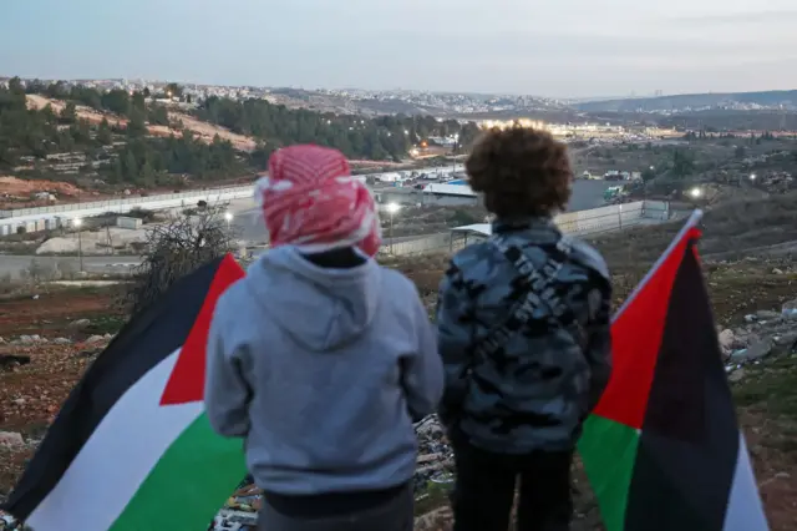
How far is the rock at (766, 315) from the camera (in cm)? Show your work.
Opposite edges: (756, 314), (780, 314)
Actual size ≈ 32.1 cm
Size in pixels = 780 - 756 = 24 px
Focal length ≈ 820 px
Distance = focal length * actual size / size in pixels = 820 * 32.1 / 24 = 1096.8 cm
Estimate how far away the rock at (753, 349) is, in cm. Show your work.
Opposite edges: (731, 360), (771, 342)
Actual size ≈ 40.1 cm
Size in pixels = sqrt((771 - 731)^2 + (360 - 342)^2) = 44 px
Distance = focal length * actual size / size in pixels = 820 * 40.1 / 44 = 747.3 cm
